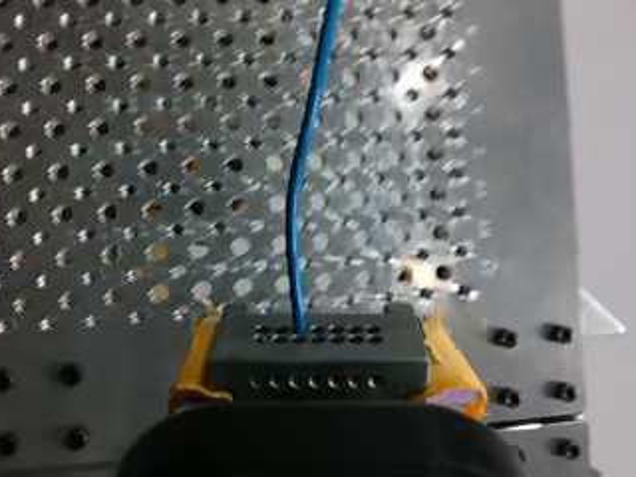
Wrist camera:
The surface at x=547, y=418 lies at a distance from the surface at x=120, y=305 of about 22 cm.
distance from the surface at x=557, y=370 to the surface at x=597, y=241 is roughly 8 cm
The surface at x=547, y=418 is at a depth of 31 cm.
In this image, the depth of the surface at x=154, y=281 is roughly 28 cm.
The depth gap between the surface at x=120, y=305 and the farther surface at x=597, y=241 is 5 cm.
Measured in 3D, the distance from the surface at x=154, y=281 to the surface at x=364, y=122 is 13 cm.
